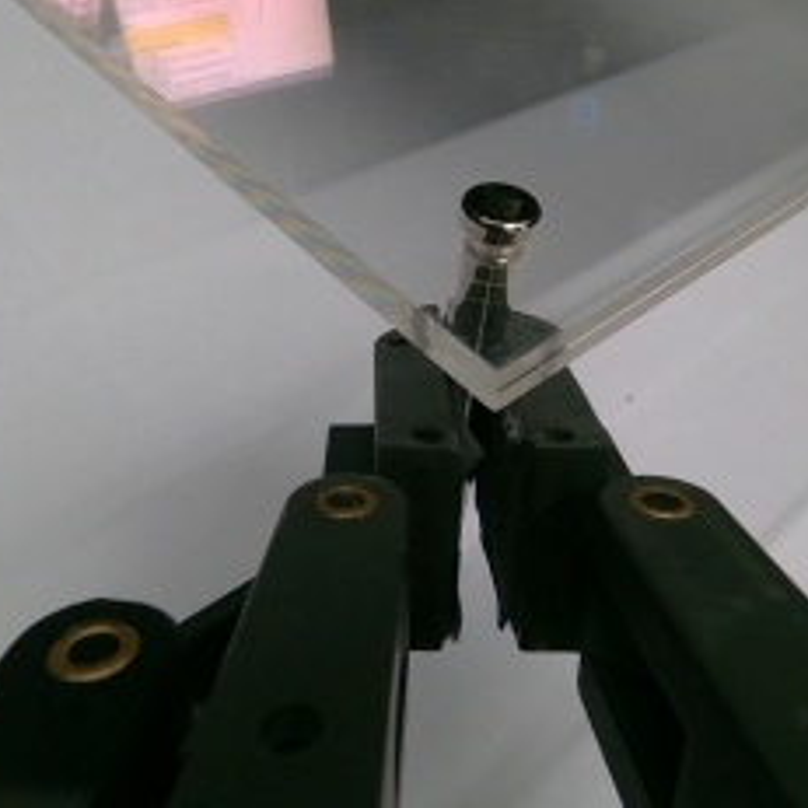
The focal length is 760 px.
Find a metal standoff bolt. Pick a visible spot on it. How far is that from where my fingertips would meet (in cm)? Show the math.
Where the fingertips would meet: at (443, 355), depth ≈ 10.8 cm
Metal standoff bolt: at (498, 208), depth ≈ 9.2 cm
Ahead = object depth - fingertip depth = 9.2 - 10.8 = -1.6 cm
Right of the fingertips ≈ 0.6 cm
Down from the fingertips ≈ -1.7 cm
Total distance = sqrt(ahead^2 + right^2 + down^2) = sqrt((-1.6)^2 + 0.6^2 + (-1.7)^2) = 2.4 cm
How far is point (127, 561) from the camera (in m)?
0.120
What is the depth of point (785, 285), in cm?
19.5
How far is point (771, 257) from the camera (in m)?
0.200
